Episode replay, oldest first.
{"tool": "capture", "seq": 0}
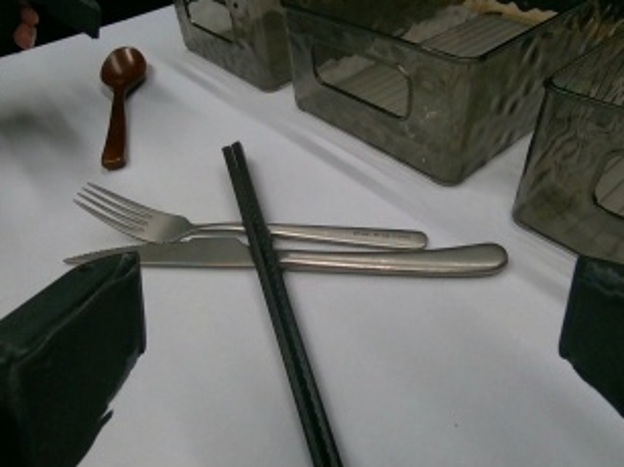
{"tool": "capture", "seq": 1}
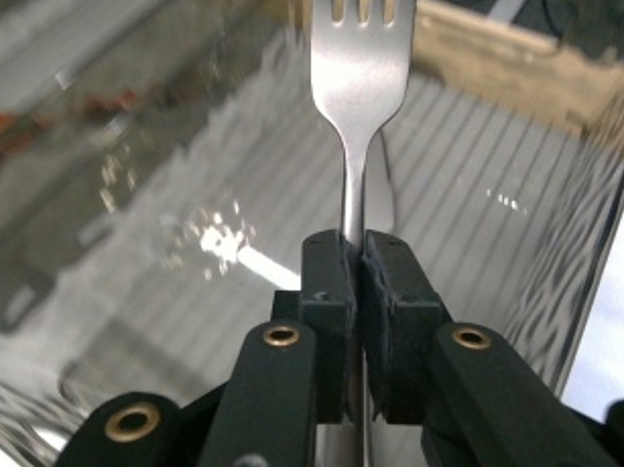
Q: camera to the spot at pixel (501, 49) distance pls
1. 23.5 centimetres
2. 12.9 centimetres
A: 1
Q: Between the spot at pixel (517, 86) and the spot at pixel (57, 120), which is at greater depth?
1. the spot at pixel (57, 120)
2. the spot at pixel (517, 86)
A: 2
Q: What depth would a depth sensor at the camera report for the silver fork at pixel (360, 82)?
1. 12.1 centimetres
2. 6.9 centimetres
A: 1
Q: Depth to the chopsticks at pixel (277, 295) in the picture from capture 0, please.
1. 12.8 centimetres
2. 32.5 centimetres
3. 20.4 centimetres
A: 3
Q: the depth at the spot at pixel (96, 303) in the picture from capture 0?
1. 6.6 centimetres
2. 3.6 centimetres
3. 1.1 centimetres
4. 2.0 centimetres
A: 1
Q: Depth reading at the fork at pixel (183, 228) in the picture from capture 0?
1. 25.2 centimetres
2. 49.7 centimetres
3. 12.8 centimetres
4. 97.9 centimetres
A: 1
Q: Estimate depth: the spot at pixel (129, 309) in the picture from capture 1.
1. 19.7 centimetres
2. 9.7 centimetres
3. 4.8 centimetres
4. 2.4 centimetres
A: 1
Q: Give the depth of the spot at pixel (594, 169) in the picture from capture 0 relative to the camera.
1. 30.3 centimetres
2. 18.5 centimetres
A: 2
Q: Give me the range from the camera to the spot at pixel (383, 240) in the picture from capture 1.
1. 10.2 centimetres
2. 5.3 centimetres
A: 1
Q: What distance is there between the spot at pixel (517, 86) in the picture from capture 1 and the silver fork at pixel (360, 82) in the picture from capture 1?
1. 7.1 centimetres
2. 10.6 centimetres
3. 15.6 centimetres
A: 3
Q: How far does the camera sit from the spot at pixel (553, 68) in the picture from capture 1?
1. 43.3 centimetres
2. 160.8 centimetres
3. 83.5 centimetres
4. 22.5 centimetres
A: 4
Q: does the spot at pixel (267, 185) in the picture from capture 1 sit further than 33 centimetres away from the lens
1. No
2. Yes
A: 1
